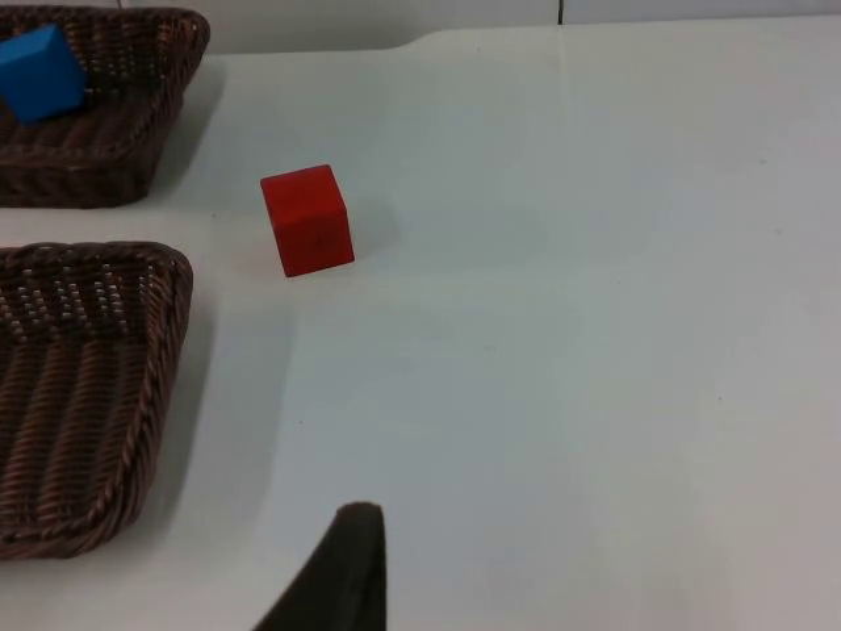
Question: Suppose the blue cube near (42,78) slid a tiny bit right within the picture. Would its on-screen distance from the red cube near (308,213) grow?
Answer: no

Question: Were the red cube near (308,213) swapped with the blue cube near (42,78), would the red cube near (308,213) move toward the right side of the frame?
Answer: no

